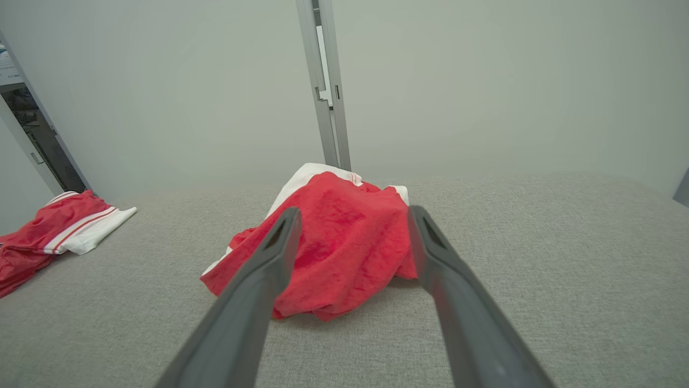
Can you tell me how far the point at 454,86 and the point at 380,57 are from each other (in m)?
0.20

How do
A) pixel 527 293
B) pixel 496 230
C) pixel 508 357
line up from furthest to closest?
pixel 496 230
pixel 527 293
pixel 508 357

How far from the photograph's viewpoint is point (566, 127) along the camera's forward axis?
652 millimetres

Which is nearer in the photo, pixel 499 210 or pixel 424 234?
pixel 424 234

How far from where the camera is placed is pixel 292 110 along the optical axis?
742 mm

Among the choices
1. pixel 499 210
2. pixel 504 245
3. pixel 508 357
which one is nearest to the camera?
pixel 508 357

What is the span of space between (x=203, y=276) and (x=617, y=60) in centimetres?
89.3

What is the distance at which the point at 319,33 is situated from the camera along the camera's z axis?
64.9 cm

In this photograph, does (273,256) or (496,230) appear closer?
(273,256)

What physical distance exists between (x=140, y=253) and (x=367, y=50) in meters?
0.62

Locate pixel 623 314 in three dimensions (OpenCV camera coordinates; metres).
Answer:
(0.230, 0.101, 0.207)

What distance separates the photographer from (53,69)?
0.78m

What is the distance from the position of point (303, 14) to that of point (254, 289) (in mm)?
724

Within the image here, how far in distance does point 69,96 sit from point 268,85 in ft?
2.30

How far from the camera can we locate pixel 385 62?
65.0 centimetres

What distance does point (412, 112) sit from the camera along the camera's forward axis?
2.282 feet

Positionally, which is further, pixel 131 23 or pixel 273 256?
pixel 131 23

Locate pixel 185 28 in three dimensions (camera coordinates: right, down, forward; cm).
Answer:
(-41.7, -43.1, 67.9)

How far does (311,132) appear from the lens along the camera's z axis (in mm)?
765

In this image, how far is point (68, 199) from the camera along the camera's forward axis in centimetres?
46.1

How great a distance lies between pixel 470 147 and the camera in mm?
713

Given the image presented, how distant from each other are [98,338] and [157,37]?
2.513 feet

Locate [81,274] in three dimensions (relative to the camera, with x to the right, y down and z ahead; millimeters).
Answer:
(-352, 109, 340)
